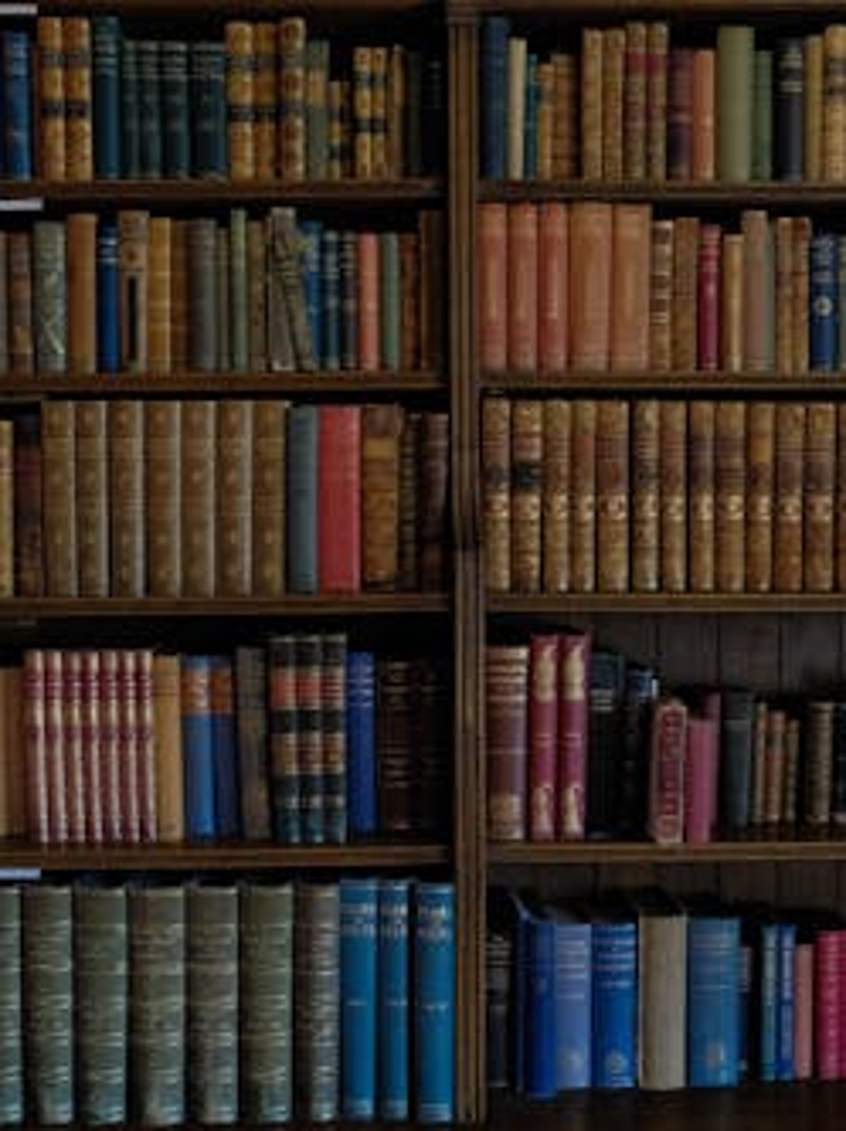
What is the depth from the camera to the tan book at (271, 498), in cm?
254.5
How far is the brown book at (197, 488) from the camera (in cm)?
254.1
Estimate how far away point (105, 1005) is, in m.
2.50
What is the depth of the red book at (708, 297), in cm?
256.2
